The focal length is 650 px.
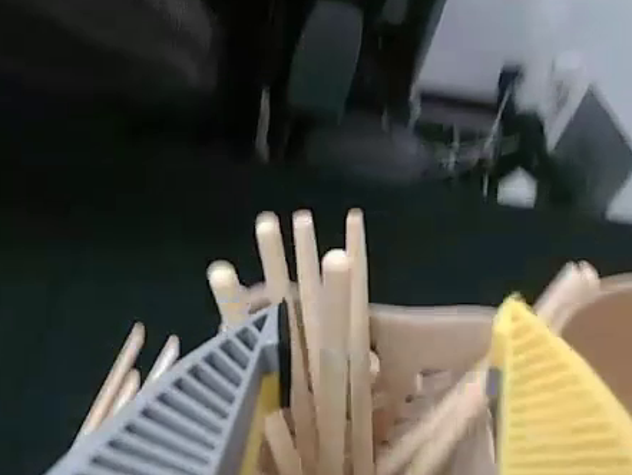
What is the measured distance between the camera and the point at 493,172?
1731mm

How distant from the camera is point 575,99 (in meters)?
1.576

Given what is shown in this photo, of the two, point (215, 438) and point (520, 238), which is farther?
point (520, 238)

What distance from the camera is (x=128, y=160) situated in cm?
42.5

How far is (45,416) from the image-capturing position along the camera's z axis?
0.297 metres

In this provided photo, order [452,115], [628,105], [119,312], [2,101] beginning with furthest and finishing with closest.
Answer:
1. [452,115]
2. [628,105]
3. [2,101]
4. [119,312]

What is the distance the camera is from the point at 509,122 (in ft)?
6.051

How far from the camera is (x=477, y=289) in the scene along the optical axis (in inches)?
15.87

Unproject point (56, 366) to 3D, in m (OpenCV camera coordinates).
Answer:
(-0.122, 0.061, 0.315)

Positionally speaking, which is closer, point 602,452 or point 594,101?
point 602,452

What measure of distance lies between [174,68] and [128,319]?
0.229 m

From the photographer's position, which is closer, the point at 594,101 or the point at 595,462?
the point at 595,462

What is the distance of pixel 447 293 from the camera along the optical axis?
1.299 ft

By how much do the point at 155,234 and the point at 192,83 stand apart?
0.171 metres

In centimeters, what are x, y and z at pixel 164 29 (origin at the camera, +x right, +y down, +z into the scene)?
(-10.8, -14.8, 46.1)

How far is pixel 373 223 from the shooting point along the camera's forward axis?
0.427 metres

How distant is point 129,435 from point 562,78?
1.752 metres

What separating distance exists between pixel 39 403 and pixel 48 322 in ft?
0.147

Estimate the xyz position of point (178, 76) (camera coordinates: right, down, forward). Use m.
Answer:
(-0.106, -0.124, 0.499)

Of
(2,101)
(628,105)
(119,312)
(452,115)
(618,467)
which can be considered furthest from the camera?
(452,115)

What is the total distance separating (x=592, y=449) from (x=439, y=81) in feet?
6.580

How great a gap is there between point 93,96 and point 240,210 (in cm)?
17.5

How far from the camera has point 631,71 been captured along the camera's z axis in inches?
52.76
